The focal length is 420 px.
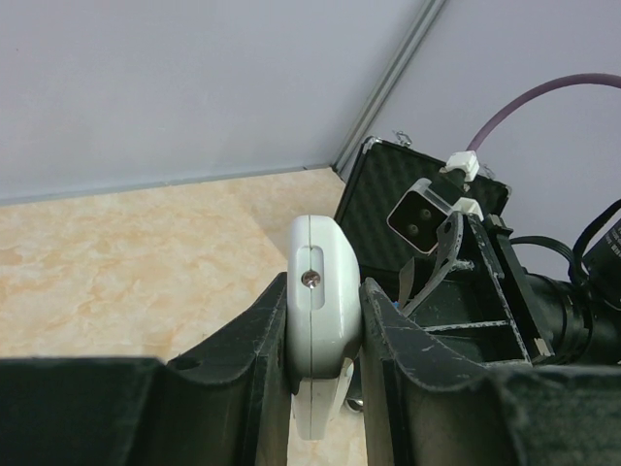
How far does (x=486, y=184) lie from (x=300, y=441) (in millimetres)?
488

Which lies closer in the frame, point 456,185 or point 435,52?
point 456,185

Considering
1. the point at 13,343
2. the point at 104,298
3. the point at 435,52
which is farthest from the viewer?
the point at 435,52

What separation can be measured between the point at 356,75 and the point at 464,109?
220 mm

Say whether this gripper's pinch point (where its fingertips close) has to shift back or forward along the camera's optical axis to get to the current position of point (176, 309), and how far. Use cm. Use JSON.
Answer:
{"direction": "forward", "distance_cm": 37.5}

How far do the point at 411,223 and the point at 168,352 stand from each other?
0.324 metres

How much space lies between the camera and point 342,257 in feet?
0.385

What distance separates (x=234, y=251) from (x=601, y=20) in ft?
2.184

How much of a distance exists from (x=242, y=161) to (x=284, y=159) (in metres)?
0.113

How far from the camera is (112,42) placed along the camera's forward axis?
0.487 metres

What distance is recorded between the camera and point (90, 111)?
532 millimetres

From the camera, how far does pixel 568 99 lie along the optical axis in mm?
673

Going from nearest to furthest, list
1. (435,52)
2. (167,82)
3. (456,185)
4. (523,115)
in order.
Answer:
(456,185)
(167,82)
(523,115)
(435,52)

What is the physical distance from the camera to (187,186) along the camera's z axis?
0.698 meters

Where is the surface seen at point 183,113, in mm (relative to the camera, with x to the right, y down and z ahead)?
(-187, -177, 627)

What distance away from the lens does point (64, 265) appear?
1.645 feet

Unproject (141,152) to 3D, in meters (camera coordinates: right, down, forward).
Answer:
(-0.250, -0.118, 0.628)

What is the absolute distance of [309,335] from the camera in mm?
109

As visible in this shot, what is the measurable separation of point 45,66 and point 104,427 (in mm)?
546

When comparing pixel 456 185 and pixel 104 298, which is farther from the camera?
pixel 104 298

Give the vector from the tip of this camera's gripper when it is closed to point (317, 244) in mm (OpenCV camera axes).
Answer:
(-3, -16, -31)

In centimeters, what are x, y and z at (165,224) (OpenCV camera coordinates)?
(-21.0, -1.2, 61.7)

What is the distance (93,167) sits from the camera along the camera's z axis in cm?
59.4

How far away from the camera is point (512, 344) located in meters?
0.200

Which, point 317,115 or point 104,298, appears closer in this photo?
point 104,298

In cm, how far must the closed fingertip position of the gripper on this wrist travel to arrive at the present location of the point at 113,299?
42.4

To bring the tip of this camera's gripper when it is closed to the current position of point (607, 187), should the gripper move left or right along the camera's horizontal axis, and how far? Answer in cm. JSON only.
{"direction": "right", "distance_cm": 47.5}
